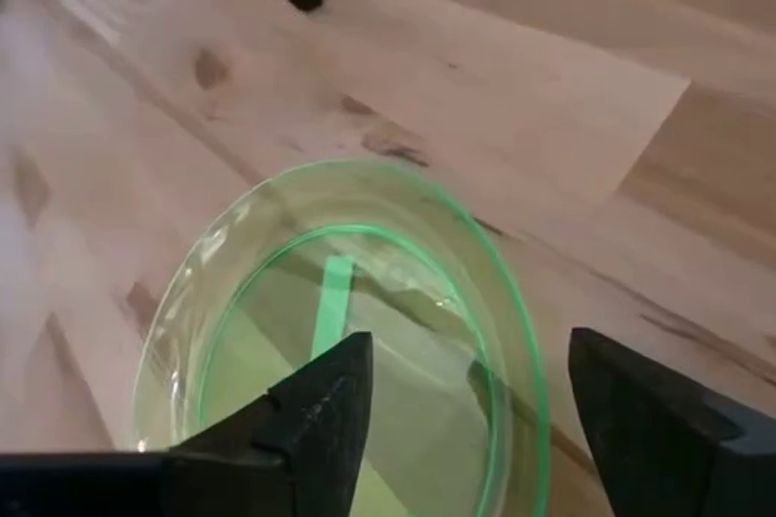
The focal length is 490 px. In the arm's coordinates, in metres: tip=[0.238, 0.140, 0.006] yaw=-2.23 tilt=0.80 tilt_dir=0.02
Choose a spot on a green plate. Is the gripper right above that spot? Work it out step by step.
Green plate: pixel (344, 251)
Spot straight below the gripper: (512, 355)
Offset right in the image ~ -0.058 m
Offset up in the image ~ 0.036 m
Image right, in the arm's axes = (cos(yaw), sin(yaw)) = (cos(-2.23), sin(-2.23)) = (-0.612, -0.790)
Image up, in the arm's axes = (-sin(yaw), cos(yaw)) = (0.790, -0.612)
Move = offset right * image right + offset up * image up = -0.058 * (-0.612, -0.790) + 0.036 * (0.790, -0.612) = (0.064, 0.024) m
New position = tip + move = (0.238, 0.140) + (0.064, 0.024) = (0.302, 0.164) m
Length of the move = sqrt(0.064**2 + 0.024**2) = 0.068 m
Lined up (within 0.02 m)? 0.068 >= 0.02, so no
